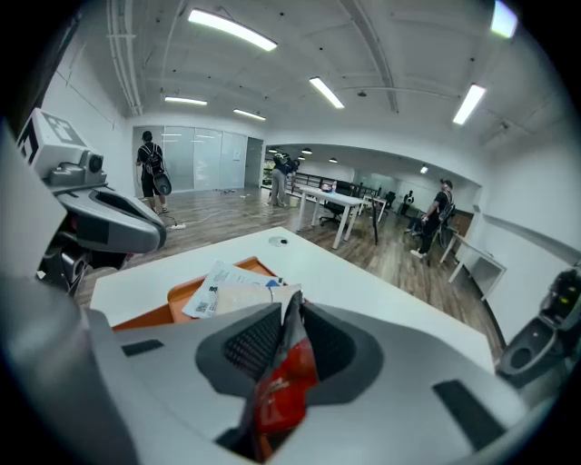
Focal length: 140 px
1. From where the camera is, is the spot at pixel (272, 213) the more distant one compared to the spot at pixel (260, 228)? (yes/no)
Yes.
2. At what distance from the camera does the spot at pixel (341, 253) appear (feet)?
Around 6.2 feet.
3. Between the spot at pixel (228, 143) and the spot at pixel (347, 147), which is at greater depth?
The spot at pixel (228, 143).
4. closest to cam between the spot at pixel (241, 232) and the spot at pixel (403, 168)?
The spot at pixel (241, 232).
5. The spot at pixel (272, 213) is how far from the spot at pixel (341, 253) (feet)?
Around 6.1 feet.
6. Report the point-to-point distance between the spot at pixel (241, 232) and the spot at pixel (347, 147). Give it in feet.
Around 13.5 feet.
